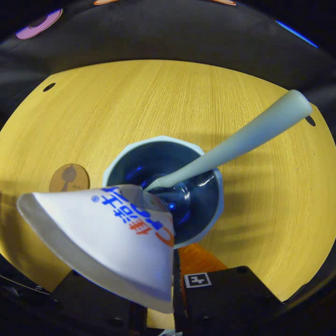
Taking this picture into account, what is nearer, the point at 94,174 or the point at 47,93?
the point at 94,174

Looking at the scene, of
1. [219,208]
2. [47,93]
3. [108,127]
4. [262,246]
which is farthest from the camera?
[47,93]

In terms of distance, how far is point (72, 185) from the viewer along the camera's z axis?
17.6 cm

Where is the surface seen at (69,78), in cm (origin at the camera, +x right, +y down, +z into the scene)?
(-28.6, -31.3, 29.1)

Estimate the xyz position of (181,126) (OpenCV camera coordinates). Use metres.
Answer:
(0.021, -0.071, 0.215)

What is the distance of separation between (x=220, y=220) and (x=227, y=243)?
0.04 metres

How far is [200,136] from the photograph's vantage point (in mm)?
209

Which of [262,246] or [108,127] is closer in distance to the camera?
[262,246]

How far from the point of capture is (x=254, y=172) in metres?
0.19

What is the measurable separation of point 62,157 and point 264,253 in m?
0.35

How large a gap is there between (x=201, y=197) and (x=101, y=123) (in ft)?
0.65

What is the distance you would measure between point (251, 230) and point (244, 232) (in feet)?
0.04

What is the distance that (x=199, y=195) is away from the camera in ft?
0.41

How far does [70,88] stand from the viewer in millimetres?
266

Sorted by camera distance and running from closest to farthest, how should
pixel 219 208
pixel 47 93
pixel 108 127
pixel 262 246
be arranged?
pixel 219 208, pixel 262 246, pixel 108 127, pixel 47 93

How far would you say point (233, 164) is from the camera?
192mm

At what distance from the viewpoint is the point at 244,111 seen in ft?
0.76

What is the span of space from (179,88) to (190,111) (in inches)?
2.92

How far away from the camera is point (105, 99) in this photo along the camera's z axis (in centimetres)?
24.0

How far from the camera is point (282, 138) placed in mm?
211

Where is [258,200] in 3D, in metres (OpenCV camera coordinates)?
(0.125, 0.049, 0.173)

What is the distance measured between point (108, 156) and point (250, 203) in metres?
0.21

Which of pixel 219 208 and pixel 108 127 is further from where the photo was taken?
pixel 108 127
